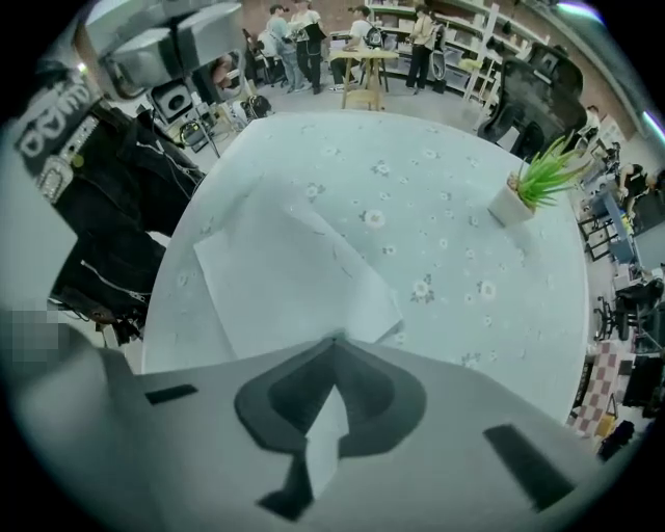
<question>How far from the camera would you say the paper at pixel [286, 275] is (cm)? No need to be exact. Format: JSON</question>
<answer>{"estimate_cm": 15}</answer>
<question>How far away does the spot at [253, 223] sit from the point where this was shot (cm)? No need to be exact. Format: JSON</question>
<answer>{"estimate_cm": 18}</answer>
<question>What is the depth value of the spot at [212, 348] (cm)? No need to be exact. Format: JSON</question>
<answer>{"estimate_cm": 14}</answer>
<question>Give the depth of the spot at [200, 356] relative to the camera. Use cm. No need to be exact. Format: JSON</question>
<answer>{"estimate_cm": 14}</answer>
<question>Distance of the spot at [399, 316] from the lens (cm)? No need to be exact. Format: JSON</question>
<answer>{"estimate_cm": 13}</answer>
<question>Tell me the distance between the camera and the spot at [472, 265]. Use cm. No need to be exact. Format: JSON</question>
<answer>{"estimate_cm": 13}</answer>
